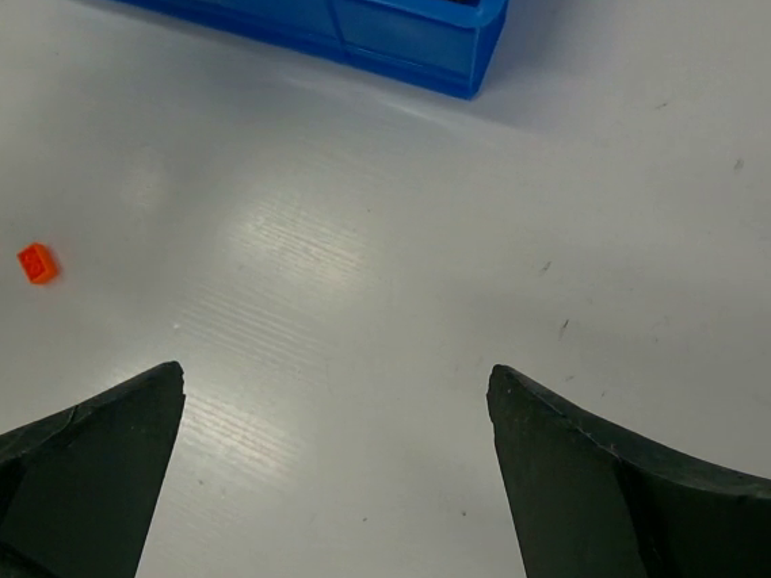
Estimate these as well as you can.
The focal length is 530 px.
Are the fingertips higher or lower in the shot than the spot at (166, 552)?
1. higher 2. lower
1.
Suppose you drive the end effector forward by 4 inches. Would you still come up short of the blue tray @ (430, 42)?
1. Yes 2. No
1.
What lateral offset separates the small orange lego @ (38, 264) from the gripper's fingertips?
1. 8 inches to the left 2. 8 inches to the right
1.
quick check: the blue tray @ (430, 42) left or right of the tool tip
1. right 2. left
1.
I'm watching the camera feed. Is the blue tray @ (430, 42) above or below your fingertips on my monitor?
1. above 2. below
1.
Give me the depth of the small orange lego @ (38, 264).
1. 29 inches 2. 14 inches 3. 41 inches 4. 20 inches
2.
